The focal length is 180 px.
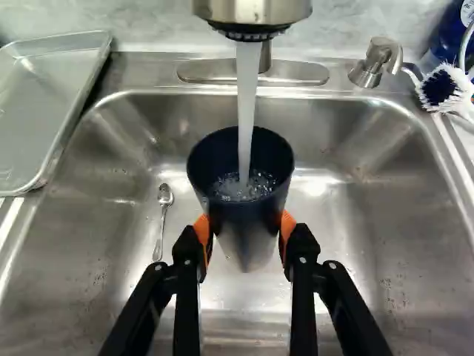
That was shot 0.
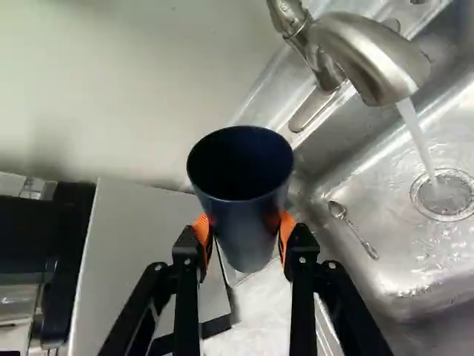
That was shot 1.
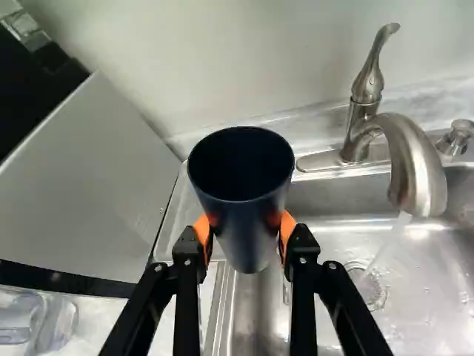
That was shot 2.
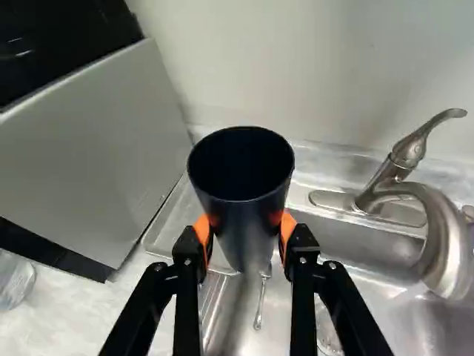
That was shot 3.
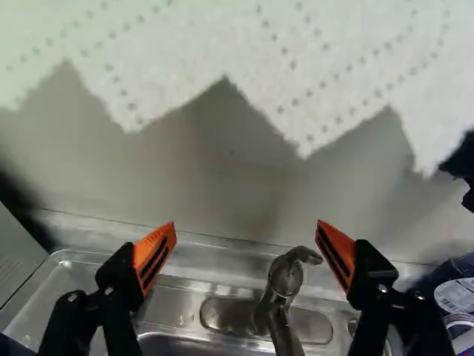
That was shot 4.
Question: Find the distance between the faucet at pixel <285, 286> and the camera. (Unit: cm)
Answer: 24.0 cm

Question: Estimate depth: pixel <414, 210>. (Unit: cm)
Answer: 30.0 cm

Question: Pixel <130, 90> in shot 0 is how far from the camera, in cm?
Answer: 29.3 cm

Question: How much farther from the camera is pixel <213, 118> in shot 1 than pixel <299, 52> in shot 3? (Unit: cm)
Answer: 14.0 cm

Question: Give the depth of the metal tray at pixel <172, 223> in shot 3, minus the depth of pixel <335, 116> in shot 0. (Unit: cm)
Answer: 11.3 cm

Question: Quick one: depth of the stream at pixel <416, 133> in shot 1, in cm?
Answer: 19.0 cm

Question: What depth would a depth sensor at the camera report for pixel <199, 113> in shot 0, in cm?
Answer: 32.9 cm

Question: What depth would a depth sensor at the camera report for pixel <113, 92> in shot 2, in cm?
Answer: 36.5 cm

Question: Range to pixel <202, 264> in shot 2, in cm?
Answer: 13.5 cm

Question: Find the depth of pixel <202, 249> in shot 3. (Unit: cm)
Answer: 13.5 cm

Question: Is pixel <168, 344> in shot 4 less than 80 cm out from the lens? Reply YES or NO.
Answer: YES

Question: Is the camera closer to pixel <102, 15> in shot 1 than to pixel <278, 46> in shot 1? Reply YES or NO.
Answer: YES

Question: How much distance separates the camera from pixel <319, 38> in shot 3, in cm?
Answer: 30.5 cm

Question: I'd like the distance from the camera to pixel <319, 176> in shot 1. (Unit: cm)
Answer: 51.3 cm

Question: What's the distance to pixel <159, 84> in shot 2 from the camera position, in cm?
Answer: 43.0 cm

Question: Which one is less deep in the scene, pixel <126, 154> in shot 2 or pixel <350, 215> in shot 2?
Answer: Pixel <126, 154> in shot 2

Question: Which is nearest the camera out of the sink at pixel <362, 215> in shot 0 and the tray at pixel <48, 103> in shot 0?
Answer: The tray

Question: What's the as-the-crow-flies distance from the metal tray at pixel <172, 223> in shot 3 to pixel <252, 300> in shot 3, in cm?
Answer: 31.3 cm

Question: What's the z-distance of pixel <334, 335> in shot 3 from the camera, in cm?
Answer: 45.6 cm

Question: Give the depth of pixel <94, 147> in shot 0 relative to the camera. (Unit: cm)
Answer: 27.6 cm

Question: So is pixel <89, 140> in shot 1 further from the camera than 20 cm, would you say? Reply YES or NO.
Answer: YES

